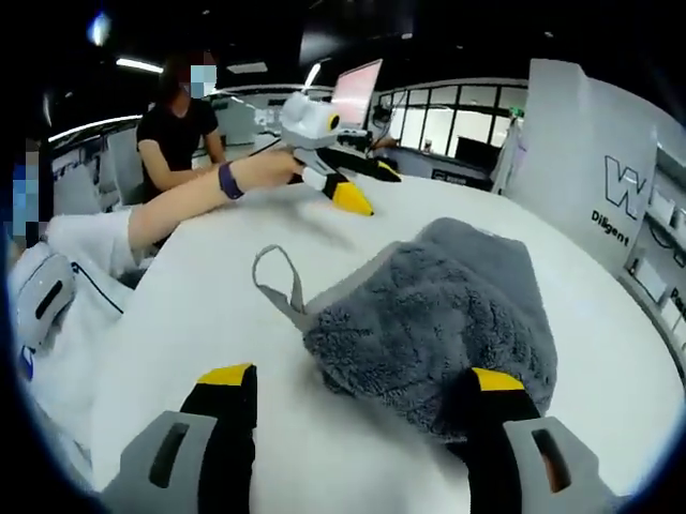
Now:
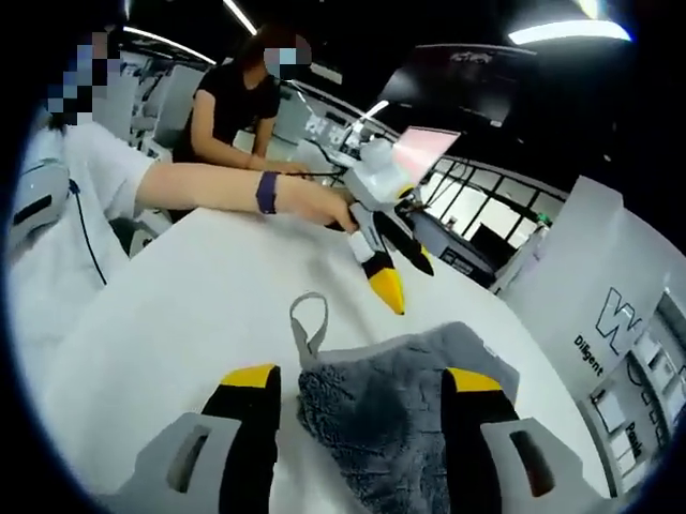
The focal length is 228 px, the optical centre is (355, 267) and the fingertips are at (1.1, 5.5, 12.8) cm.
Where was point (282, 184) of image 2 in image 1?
[236, 168]
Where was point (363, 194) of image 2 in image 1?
[299, 139]
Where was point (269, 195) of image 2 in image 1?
[230, 182]
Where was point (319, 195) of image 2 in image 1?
[268, 161]
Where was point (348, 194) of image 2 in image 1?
[288, 146]
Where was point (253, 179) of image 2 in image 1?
[213, 177]
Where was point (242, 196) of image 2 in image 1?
[211, 194]
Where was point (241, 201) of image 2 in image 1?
[212, 199]
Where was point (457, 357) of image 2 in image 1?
[455, 248]
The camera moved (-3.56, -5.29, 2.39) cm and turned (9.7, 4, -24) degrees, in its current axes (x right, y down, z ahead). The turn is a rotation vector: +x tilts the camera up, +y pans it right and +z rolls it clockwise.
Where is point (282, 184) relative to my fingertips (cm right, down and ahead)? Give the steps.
Match in image 1: (236, 168)
Lens distortion: too large to triangulate
Depth by eye ~ 27.0 cm
Right of the camera ~ -9.5 cm
Down from the camera ~ -10.8 cm
From the fingertips = (right, down, depth) - fingertips = (-9.5, -10.8, 27.0) - (1.1, 5.5, 12.8) = (-10.6, -16.3, 14.2) cm
Would closing now pinch that exact spot? no
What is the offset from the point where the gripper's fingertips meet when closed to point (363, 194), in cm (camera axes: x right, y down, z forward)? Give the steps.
Match in image 1: (299, 139)
Lens distortion: noticeable, but triangulation still works here
With the camera's turn undone = (299, 139) rotated by (-9.7, -4, 24) degrees = (333, 170)
Shift in x = 333 - 363 = -30 px
Pixels from centre = 333 - 355 = -22 px
Depth = (focal length * move right - pixels from centre * move ahead) / shift = (228 * (-3.56) - (-22) * 2.39) / (-30) = (-811.68 - (-52.58)) / (-30) = -759.1 / (-30) = 25.3 cm
Right of the camera ~ 0.9 cm
Down from the camera ~ -8.5 cm
From the fingertips = (right, down, depth) - fingertips = (0.9, -8.5, 25.3) - (1.1, 5.5, 12.8) = (-0.2, -14.0, 12.5) cm
Would closing now pinch that exact spot? no
